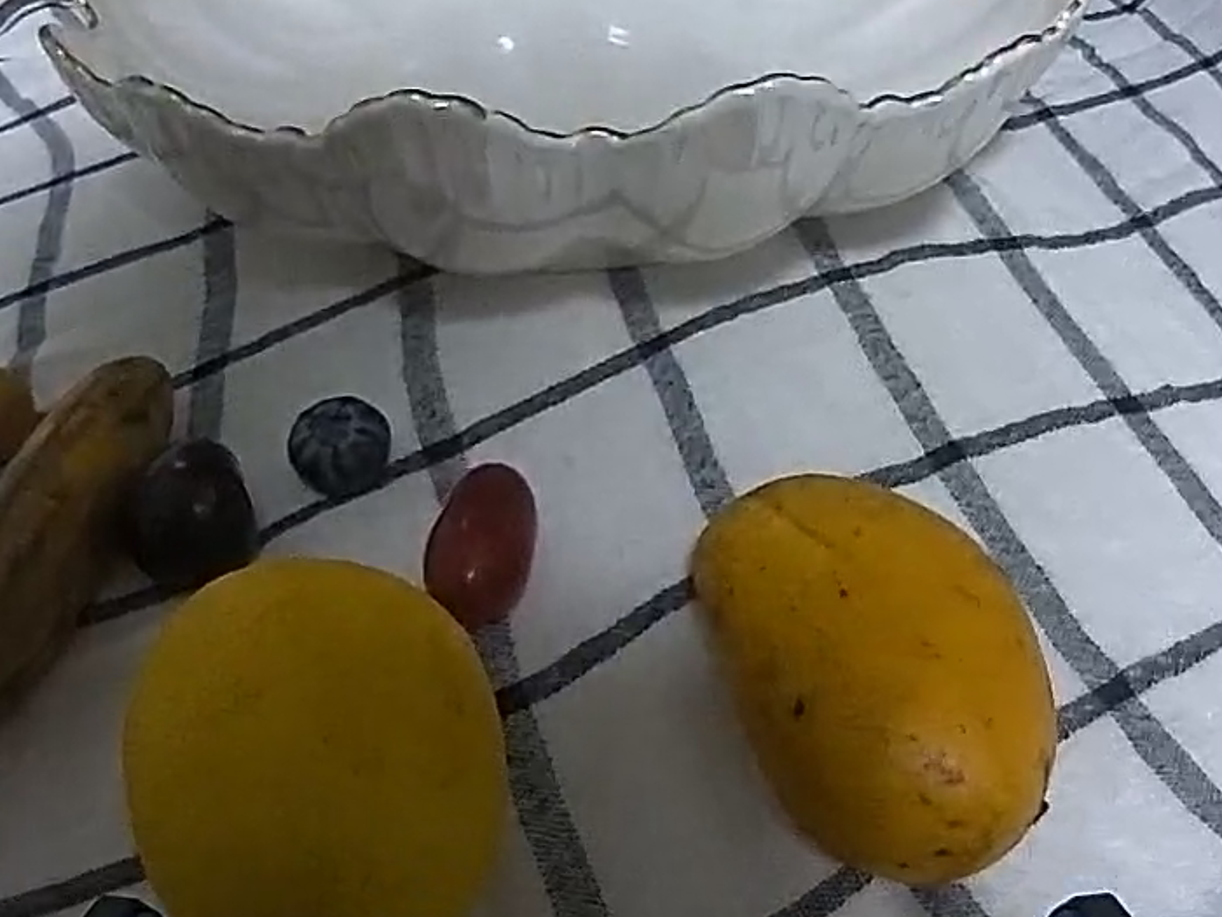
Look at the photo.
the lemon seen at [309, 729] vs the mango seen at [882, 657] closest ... The lemon
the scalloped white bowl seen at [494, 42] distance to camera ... 12.7 inches
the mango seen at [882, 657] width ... 1.8 inches
